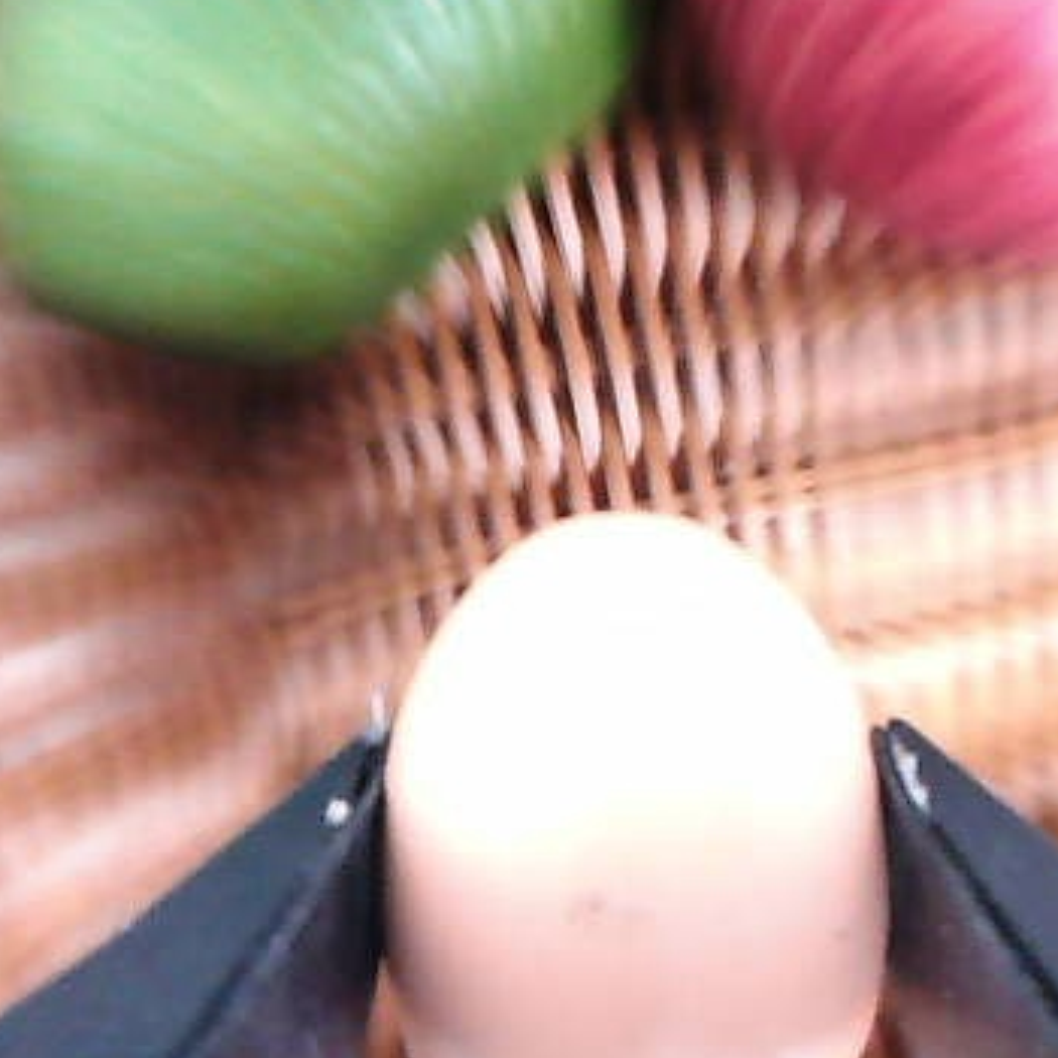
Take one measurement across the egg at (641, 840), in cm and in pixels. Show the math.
Actual size: about 3.8 cm
Opposite edges: (388, 840), (881, 840)
Size in pixels = 881 - 388 = 493 px
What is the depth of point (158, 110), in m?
0.128
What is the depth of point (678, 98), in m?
0.180
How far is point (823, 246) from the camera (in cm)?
18.2
